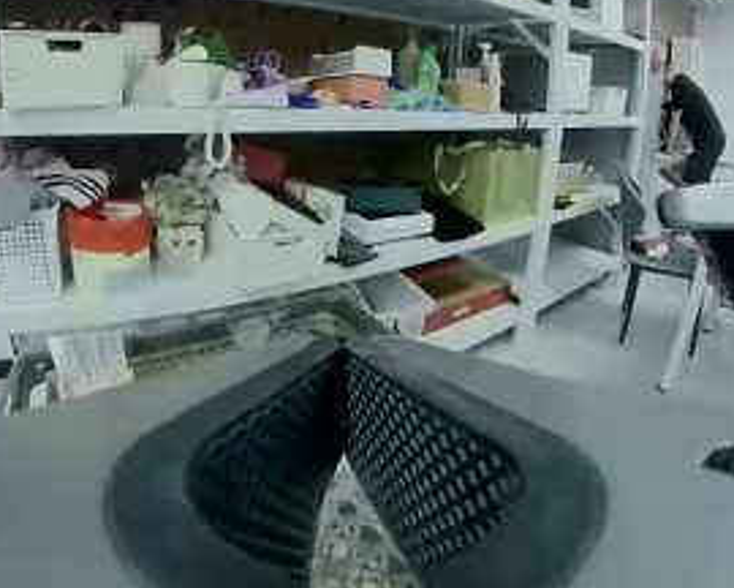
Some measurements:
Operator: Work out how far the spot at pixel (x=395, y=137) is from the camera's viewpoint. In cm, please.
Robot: 165.6 cm
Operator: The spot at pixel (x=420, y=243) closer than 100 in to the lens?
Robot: Yes
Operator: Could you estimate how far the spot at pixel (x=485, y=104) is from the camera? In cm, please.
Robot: 120.3 cm
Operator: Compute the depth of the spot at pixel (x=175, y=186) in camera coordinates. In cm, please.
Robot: 97.2 cm
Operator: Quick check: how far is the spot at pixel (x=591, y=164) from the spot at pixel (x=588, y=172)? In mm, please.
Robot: 603 mm
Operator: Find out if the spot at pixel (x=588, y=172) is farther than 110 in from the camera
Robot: No
